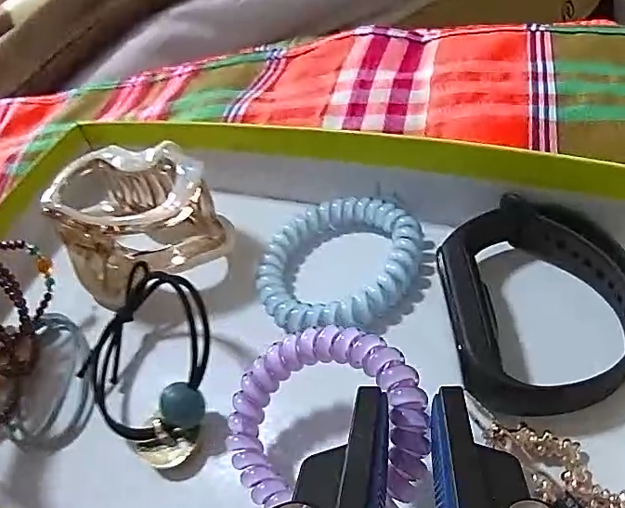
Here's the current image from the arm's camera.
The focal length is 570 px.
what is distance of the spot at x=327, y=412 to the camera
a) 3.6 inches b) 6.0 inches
b
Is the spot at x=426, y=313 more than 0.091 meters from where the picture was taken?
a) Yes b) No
a
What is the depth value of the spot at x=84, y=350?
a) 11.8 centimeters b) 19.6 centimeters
b
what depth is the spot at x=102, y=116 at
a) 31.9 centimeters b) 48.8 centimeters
a
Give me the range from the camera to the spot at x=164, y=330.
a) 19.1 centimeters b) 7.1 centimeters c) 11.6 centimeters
a
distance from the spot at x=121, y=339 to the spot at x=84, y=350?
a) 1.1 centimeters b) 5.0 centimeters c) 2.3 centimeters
c
